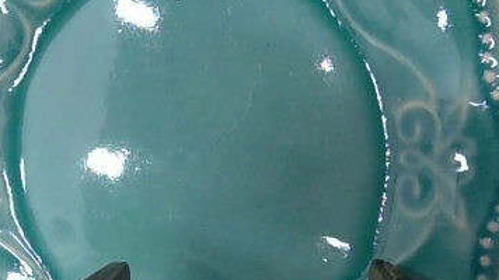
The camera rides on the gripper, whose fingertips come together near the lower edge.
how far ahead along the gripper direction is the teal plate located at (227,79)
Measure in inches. 2.2in
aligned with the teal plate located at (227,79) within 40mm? yes
